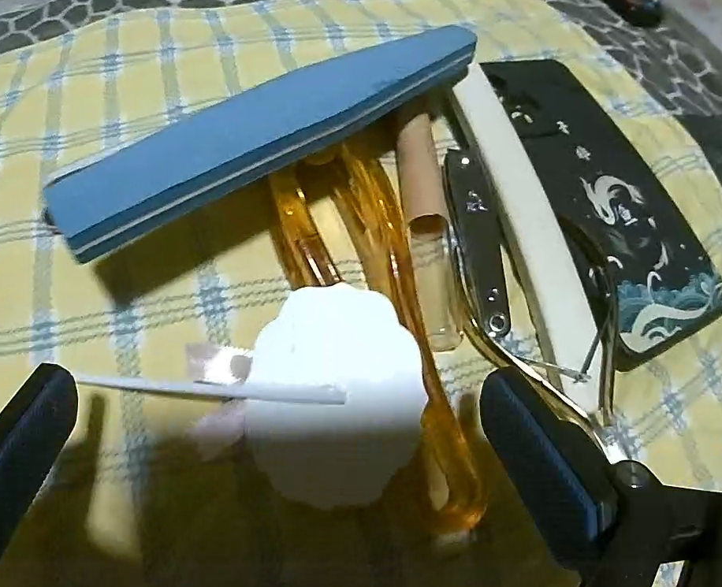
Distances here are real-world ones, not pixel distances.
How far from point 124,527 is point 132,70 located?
0.647 feet

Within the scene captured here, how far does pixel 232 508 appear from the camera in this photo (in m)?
0.12

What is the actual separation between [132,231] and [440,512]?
4.33 inches

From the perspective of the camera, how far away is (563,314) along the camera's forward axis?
0.490ft

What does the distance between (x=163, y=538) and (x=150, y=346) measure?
0.191 ft

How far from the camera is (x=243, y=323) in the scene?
0.14 meters

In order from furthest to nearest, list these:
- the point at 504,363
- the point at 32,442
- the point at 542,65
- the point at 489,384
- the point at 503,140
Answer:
the point at 542,65 > the point at 503,140 > the point at 504,363 > the point at 489,384 > the point at 32,442

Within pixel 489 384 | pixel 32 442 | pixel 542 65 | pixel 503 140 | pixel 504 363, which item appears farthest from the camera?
pixel 542 65

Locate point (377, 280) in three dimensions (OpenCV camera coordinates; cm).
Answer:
(0.5, -0.4, 14.9)

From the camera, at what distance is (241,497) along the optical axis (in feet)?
0.39

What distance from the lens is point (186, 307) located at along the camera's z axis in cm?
14.4

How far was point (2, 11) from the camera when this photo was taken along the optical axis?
0.761ft

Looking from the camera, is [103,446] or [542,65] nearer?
[103,446]

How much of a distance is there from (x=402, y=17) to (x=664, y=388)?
9.06 inches

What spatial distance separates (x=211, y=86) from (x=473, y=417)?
0.17 metres

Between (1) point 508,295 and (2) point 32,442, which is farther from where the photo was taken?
(1) point 508,295

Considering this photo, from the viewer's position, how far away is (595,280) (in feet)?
0.52

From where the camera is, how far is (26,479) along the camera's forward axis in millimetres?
74

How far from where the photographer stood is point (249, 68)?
0.678ft

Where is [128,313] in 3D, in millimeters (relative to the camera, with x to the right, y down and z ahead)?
(-72, 8, 141)

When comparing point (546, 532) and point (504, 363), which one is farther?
point (504, 363)

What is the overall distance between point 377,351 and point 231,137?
0.229ft

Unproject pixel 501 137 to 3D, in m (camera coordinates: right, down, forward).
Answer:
(0.057, -0.059, 0.180)
